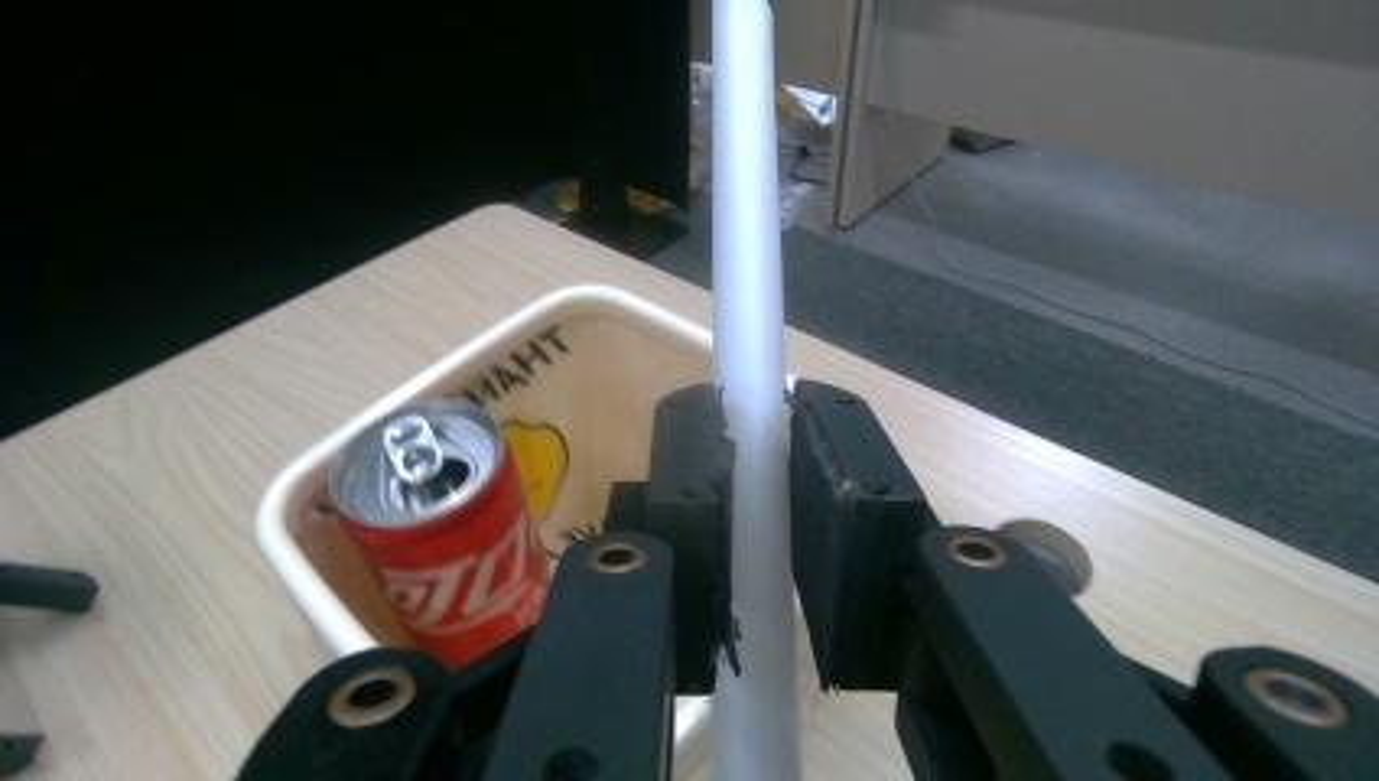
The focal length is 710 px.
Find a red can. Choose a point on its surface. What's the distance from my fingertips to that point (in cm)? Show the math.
Where the fingertips would meet: pixel (744, 431), depth ≈ 11.2 cm
Red can: pixel (427, 496), depth ≈ 21.4 cm
Forward = object depth - fingertip depth = 21.4 - 11.2 = 10.2 cm
Right of the fingertips ≈ -8.8 cm
Down from the fingertips ≈ 2.6 cm
Total distance = √(forward² + right² + down²) = √(10.2² + (-8.8)² + 2.6²) = 13.7 cm
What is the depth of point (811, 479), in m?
0.09
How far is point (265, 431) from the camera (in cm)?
45.0
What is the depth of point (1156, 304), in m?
1.52
